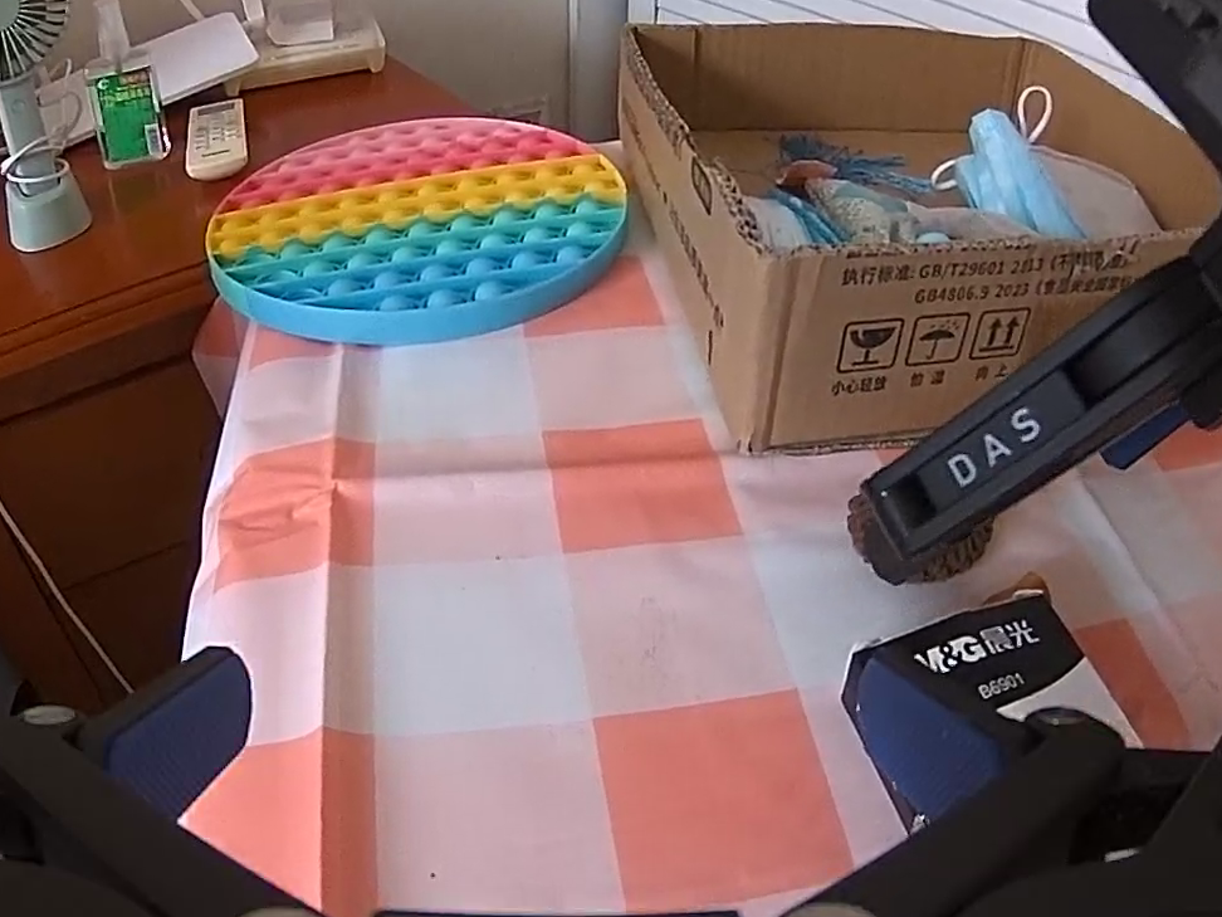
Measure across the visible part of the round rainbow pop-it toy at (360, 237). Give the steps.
True span ~ 18.9 cm
Endpoints: (207, 255), (624, 208)
Span in pixels = sqrt((624 - 207)**2 + (255 - 208)**2) = 420 px
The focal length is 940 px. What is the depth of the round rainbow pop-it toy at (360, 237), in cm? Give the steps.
Depth = focal length * true span / span in pixels = 940 * 18.9 / 420 = 42.3 cm
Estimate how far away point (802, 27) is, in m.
0.45
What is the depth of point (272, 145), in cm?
64.9
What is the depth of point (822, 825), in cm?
20.7
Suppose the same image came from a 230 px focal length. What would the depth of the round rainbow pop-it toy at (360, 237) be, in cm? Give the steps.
Depth = focal length * true span / span in pixels = 230 * 18.9 / 420 = 10.3 cm
